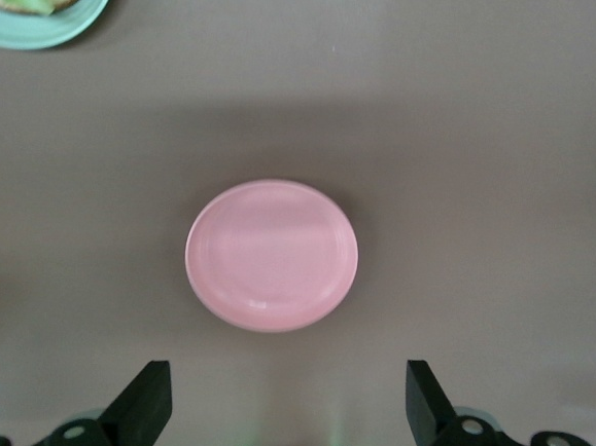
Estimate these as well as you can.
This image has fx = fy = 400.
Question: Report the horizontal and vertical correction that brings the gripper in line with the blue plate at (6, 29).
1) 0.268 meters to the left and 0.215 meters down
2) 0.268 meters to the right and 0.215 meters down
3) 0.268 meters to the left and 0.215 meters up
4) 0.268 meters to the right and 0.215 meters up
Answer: 3

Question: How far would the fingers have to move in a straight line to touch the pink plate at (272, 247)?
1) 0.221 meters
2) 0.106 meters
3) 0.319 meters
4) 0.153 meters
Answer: 3

